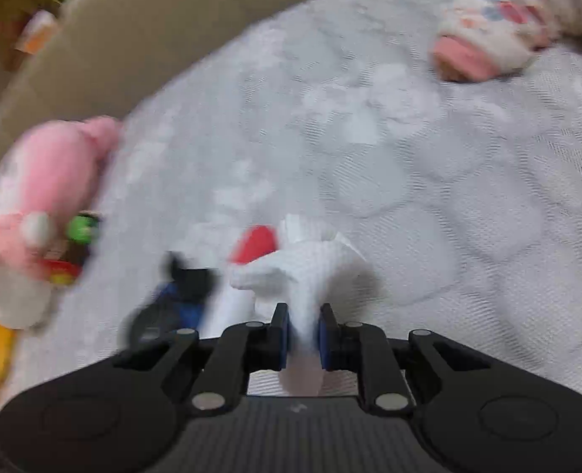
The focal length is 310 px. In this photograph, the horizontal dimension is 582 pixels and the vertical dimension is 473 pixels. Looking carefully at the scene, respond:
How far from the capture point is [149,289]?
0.985ft

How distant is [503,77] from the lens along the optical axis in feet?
0.664

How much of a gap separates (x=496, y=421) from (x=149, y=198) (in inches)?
16.49

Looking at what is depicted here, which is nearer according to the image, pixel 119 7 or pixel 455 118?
pixel 455 118

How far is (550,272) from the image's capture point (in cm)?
13.4

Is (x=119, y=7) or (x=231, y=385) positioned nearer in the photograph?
(x=231, y=385)

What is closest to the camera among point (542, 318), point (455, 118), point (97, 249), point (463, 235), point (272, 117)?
point (542, 318)

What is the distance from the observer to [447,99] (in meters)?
0.223

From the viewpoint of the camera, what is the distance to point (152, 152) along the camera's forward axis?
17.62 inches

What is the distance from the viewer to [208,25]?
21.13 inches

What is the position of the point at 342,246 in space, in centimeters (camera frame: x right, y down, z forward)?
(2.3, 0.5, 13.9)

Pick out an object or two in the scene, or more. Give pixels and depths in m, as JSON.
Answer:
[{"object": "pink plush", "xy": [43, 189], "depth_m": 0.388}, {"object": "guard", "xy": [173, 311], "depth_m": 0.234}, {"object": "white cloth", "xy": [304, 269], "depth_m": 0.127}]

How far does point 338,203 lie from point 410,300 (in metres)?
0.092

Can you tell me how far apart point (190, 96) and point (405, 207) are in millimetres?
436

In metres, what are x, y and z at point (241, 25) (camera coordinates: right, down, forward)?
(-0.108, -0.444, 0.546)

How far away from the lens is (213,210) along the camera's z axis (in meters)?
0.301

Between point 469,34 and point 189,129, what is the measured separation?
37.3cm

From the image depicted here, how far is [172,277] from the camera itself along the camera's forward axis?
24.9 cm
